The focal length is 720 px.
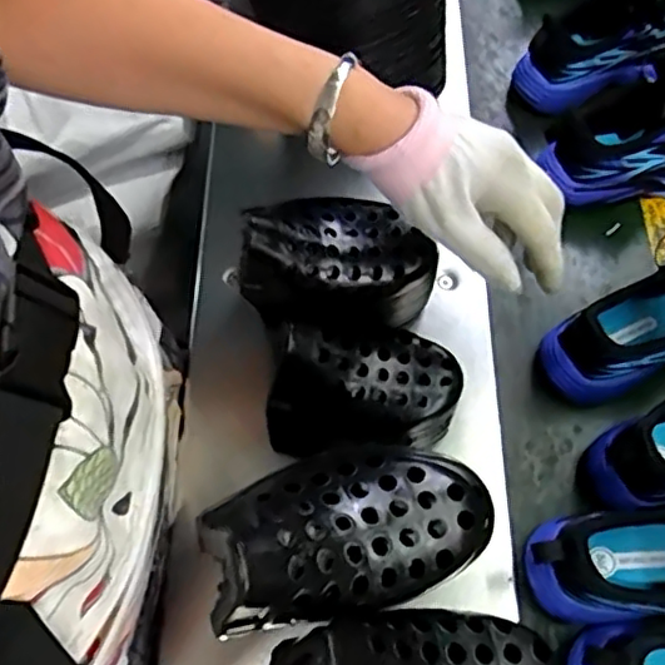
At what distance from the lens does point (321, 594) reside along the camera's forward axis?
32.2 cm

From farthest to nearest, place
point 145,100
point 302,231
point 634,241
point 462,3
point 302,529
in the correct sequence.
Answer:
point 462,3 → point 634,241 → point 302,231 → point 145,100 → point 302,529

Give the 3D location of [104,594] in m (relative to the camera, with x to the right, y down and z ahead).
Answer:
(-0.107, 0.123, 0.346)

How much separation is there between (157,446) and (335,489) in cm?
9.6

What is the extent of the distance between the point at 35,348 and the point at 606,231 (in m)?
0.52

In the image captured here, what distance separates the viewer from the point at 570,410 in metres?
0.57

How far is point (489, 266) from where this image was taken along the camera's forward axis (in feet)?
1.30

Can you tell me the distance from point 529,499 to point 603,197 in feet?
0.94

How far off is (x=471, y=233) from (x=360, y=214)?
11.2 cm

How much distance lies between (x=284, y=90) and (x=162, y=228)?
497mm

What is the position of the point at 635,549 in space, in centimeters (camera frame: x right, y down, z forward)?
(20.8, 14.9, 48.8)

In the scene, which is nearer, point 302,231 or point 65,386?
point 65,386

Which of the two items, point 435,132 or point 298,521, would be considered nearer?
point 298,521

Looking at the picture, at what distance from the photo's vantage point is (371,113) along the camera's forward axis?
1.219 feet

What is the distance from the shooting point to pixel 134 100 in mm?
374

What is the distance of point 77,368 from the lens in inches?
12.16

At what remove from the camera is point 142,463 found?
1.208ft

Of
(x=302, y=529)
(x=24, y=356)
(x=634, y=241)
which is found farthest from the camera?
(x=634, y=241)

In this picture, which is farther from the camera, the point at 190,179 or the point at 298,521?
the point at 190,179

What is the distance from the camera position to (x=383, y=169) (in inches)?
14.95

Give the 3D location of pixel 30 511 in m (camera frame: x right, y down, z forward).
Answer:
(-0.115, 0.068, 0.282)

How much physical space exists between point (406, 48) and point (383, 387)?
30.7 centimetres

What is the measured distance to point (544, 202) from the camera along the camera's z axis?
0.40m
